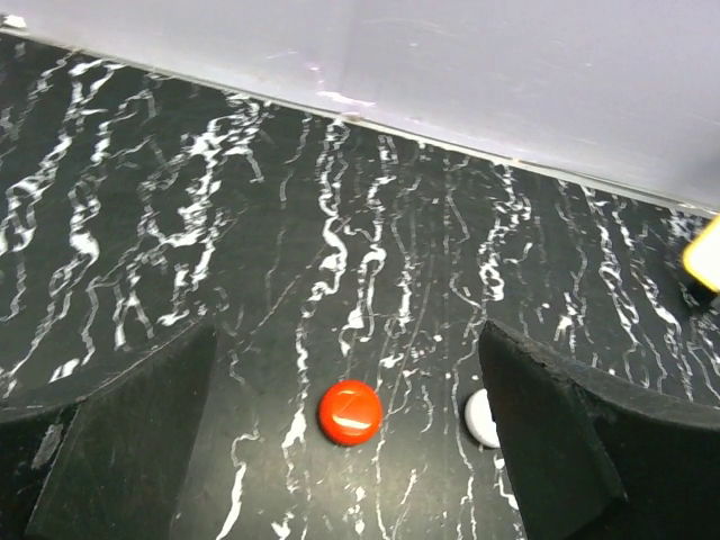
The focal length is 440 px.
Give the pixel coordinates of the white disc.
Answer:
[483,416]

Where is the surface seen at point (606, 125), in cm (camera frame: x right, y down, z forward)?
(31.9, -18.4, 54.5)

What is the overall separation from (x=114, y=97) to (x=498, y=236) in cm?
44.4

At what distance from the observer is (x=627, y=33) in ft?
1.477

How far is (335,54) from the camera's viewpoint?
494 mm

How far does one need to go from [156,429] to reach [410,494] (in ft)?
0.947

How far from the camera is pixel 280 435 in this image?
34.1 centimetres

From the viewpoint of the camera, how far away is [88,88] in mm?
461

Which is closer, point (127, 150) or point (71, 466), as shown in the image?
point (71, 466)

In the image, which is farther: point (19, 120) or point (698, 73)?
point (698, 73)

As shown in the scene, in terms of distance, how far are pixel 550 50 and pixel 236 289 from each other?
41.4 cm

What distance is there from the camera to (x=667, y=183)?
613 millimetres

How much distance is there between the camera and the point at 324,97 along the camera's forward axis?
53.3 centimetres

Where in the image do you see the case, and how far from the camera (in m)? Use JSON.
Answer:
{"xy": [350, 412], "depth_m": 0.340}

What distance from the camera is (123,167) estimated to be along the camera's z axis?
0.424 m

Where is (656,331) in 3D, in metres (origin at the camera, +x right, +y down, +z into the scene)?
(0.338, 0.065, 0.483)

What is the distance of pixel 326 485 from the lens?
33.2 centimetres

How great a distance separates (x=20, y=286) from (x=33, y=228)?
5.5cm

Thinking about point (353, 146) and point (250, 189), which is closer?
point (250, 189)
